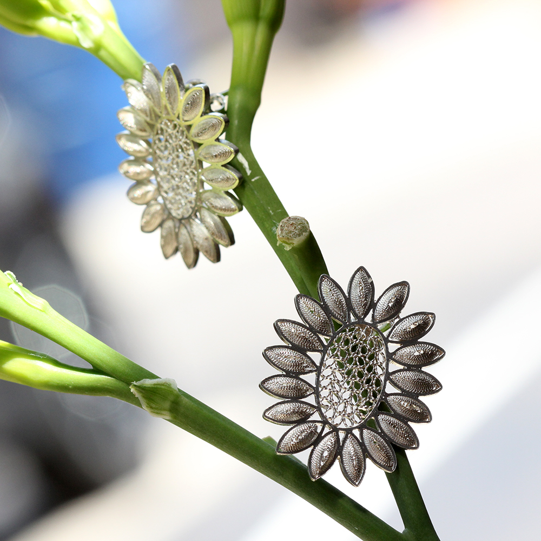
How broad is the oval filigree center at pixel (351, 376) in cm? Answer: 1 cm
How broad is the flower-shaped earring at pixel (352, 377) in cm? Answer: 3 cm
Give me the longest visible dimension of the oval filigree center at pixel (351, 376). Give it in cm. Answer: 2 cm
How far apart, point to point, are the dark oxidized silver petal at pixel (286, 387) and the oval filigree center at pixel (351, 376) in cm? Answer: 1 cm
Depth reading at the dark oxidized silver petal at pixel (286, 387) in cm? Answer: 14 cm
